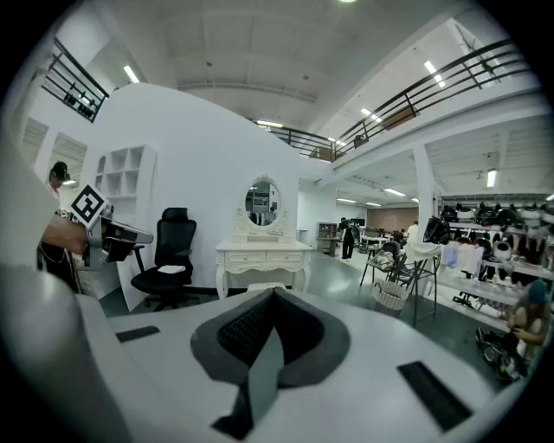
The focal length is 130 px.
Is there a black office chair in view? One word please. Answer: Yes
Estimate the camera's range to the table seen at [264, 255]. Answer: From where the picture was taken, the table seen at [264, 255] is about 1.26 m away.
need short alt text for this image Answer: Fisheye view of white vanity in busy workspace
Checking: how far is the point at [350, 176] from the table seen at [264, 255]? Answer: Measured point to point, the point at [350, 176] and the table seen at [264, 255] are 3.45 m apart.
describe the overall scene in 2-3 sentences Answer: A fisheye view of a large, bright indoor space with white walls, a high ceiling and railed upper levels. A white vanity with an oval mirror stands against the curved wall next to a black office chair, and crowded shelves line the right side. A few people are around the room, and part of the gripper fills the foreground.
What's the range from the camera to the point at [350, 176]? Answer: The range from the camera to the point at [350, 176] is 3.29 m.
